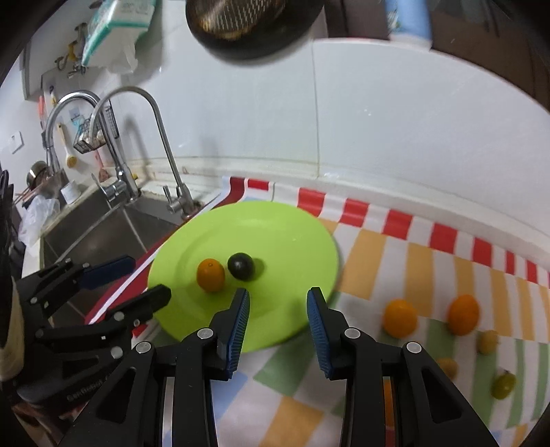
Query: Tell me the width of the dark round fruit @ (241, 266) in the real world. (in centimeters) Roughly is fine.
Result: It's about 3 centimeters across.
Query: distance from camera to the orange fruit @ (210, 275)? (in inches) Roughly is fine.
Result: About 8 inches from the camera.
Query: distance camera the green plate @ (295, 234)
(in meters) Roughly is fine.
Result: The depth is 0.26 meters.
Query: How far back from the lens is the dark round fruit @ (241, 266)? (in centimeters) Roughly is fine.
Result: The camera is 21 centimeters from the dark round fruit @ (241, 266).
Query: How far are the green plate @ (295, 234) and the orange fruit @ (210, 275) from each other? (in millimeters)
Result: Roughly 115 millimeters in a straight line.
